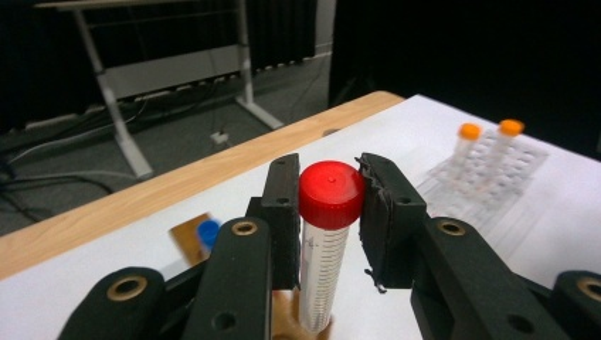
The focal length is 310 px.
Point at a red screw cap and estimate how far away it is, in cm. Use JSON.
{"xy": [330, 182], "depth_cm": 9.2}
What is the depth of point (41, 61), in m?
1.601
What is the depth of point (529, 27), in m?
0.847
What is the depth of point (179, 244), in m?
0.245
